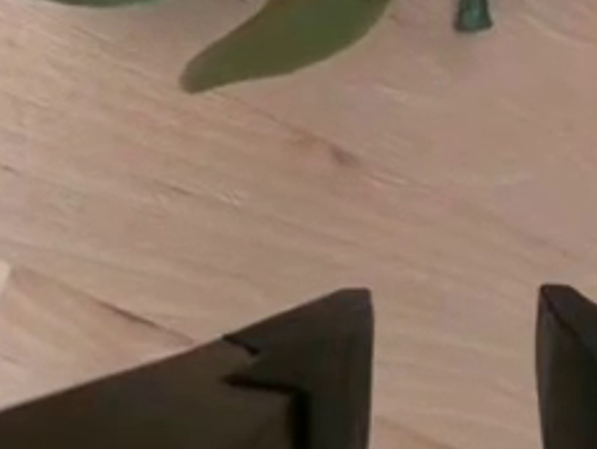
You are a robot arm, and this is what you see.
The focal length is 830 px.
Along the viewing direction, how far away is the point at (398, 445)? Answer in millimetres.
171
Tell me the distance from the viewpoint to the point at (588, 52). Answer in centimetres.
14.3
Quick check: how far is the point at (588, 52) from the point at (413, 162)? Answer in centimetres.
3.6
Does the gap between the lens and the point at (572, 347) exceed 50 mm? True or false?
true
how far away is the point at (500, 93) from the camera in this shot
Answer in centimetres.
14.6
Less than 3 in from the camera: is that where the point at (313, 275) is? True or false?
false
